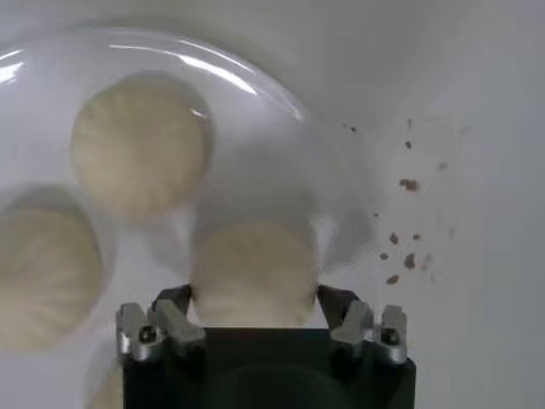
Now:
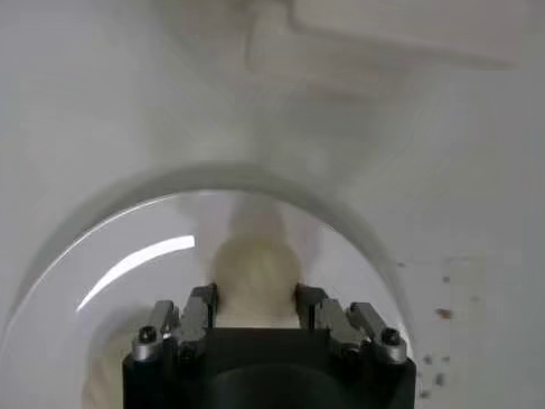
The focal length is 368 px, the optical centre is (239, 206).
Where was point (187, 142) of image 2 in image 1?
out of view
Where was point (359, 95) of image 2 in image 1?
out of view
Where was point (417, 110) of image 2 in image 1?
out of view
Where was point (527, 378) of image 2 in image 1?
[511, 254]
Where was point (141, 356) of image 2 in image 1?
on the gripper
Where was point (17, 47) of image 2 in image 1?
out of view
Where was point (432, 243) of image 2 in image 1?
[387, 102]
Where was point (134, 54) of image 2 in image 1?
out of view
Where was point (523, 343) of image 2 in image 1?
[503, 214]
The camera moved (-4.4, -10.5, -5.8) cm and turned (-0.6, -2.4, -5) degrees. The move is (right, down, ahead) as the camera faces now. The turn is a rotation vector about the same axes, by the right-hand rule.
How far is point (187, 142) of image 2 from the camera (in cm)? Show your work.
Match in image 1: out of view, so can't triangulate
Estimated depth ≈ 30.9 cm
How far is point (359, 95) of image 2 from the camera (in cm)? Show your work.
Match in image 1: out of view, so can't triangulate
Estimated depth ≈ 32.6 cm
